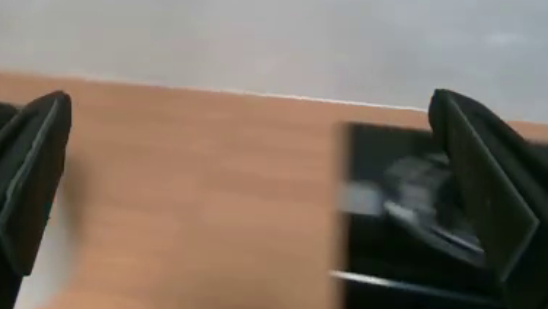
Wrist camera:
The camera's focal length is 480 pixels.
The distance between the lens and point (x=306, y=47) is 872 millimeters.
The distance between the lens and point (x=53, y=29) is 890 millimeters.
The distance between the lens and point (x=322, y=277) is 578 millimeters.
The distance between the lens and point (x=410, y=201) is 691 millimeters.
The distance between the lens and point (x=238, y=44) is 877 millimeters.
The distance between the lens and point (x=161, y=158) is 737 millimeters.
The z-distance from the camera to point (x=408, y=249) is 621 millimeters.
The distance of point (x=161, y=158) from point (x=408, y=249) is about 376 millimeters.
